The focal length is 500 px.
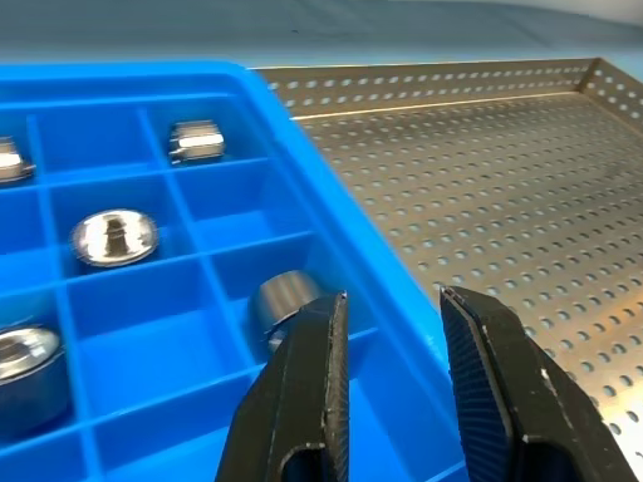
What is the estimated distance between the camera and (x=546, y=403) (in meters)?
0.065

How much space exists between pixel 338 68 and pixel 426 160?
101mm

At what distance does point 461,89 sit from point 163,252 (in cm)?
35.1

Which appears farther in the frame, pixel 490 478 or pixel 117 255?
pixel 117 255

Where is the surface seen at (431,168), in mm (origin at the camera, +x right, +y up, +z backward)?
(86, 57, -385)

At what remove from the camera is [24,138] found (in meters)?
0.228

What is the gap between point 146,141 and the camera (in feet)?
0.806

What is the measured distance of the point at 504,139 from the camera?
0.441 m

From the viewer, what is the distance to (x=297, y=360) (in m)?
0.075

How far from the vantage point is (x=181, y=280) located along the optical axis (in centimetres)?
20.3

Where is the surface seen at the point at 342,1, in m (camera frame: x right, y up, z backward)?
(0.024, 0.280, -0.573)

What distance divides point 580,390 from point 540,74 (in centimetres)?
52.3

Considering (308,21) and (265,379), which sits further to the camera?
(308,21)

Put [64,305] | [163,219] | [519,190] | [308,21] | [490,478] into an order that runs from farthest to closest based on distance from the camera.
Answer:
[308,21] → [519,190] → [163,219] → [64,305] → [490,478]

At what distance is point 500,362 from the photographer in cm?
7.1

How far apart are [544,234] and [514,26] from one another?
1.406 feet

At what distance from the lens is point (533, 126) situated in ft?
1.546

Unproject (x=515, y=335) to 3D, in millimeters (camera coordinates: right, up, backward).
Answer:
(30, -15, -76)

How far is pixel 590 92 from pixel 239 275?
502 millimetres

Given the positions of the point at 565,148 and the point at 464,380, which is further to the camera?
the point at 565,148

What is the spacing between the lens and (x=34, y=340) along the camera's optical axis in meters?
0.170

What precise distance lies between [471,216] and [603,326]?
0.112 m

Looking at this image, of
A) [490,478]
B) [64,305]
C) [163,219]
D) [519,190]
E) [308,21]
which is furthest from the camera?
[308,21]
